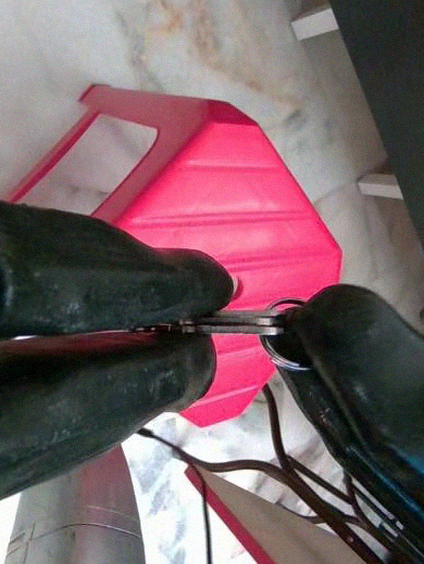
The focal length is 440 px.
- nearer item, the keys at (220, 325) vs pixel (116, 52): The keys at (220, 325)
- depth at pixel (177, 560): 113 cm
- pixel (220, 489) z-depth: 73 cm
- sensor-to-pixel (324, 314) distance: 8 cm
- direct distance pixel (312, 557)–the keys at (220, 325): 77 cm
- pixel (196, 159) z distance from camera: 39 cm
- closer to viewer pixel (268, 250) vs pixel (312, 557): Pixel (268, 250)
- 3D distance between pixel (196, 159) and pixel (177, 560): 112 cm
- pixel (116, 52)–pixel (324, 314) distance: 80 cm
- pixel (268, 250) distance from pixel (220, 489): 47 cm
